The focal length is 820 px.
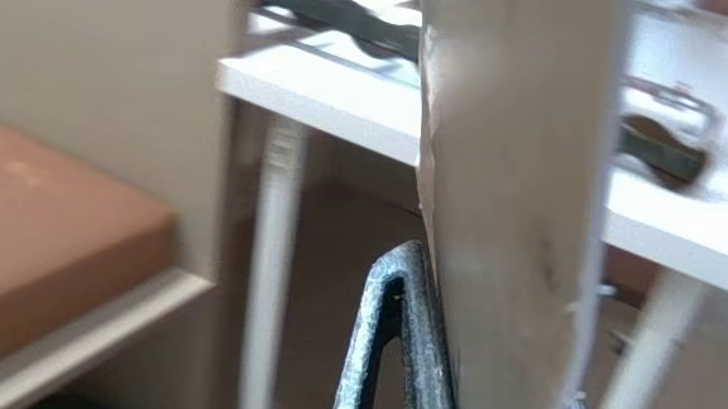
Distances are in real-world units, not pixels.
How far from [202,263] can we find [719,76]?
31.41 inches

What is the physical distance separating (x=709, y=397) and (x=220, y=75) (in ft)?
4.323

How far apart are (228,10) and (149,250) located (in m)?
0.304

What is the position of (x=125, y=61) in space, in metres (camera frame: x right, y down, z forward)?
(-0.285, -0.166, 0.998)

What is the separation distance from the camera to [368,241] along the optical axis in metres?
2.039

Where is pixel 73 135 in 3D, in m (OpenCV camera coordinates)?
(-0.381, -0.085, 1.085)

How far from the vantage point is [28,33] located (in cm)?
106.5

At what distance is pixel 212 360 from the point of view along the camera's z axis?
111.0 centimetres

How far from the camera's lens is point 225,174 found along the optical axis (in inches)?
38.93

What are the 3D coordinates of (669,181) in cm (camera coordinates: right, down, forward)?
(29.8, -2.0, 80.8)

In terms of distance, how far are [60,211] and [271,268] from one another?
259 millimetres

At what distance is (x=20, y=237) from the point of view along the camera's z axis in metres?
0.896

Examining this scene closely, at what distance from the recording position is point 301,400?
148.2 centimetres

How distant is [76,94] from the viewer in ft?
3.466

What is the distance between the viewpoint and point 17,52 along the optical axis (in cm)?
108.6

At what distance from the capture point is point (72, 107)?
3.511 ft
